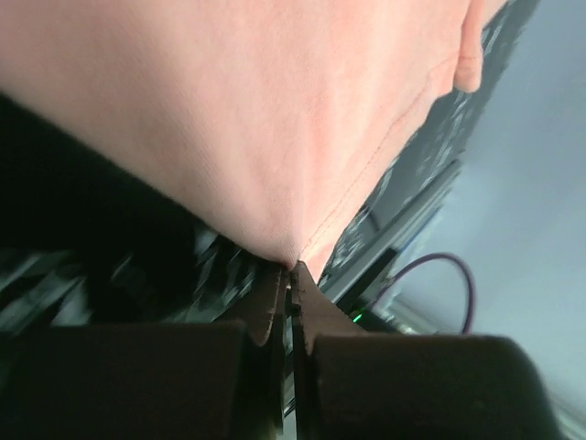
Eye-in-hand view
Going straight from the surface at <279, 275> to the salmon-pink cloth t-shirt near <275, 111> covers 0.06 m.
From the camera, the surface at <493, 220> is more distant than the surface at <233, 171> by 0.41 m.
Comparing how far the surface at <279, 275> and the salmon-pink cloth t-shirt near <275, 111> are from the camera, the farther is the surface at <279, 275>.
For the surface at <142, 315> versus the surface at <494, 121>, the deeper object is the surface at <494, 121>.
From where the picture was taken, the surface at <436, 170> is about 0.35 m away.
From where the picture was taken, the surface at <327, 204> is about 0.16 m away.
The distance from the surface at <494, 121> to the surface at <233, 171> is 0.44 m.
